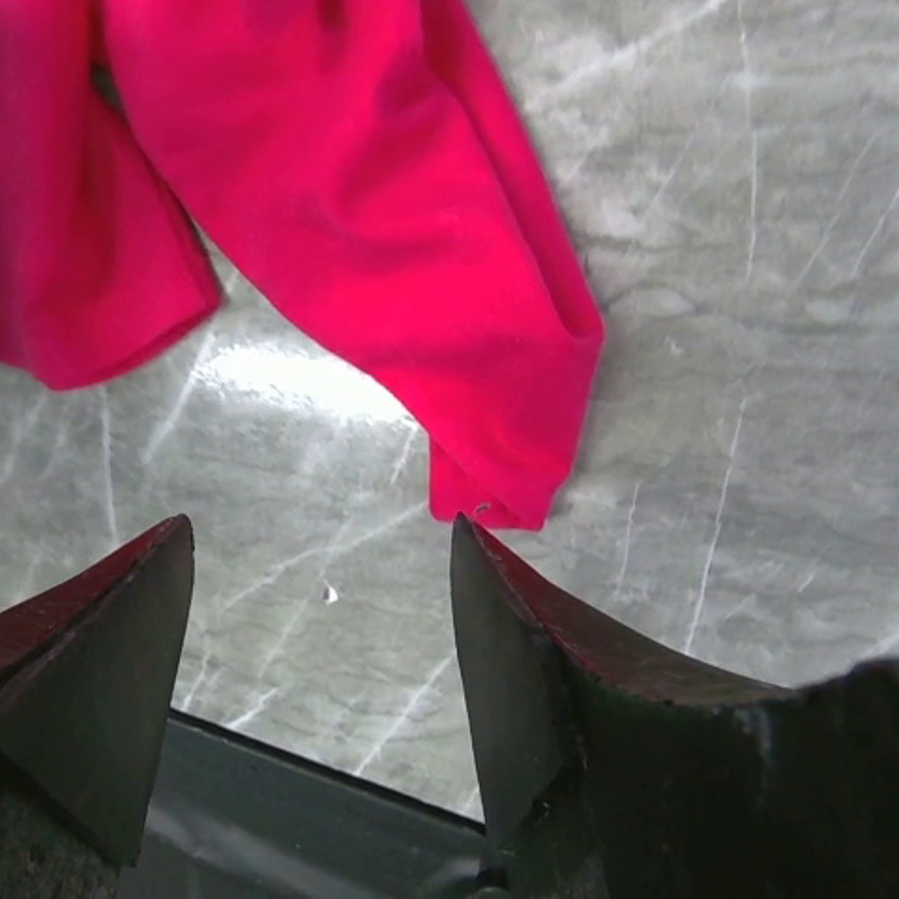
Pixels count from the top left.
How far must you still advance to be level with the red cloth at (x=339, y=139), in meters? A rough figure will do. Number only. 0.09
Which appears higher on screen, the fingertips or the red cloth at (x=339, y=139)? the red cloth at (x=339, y=139)
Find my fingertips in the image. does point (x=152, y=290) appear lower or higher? higher
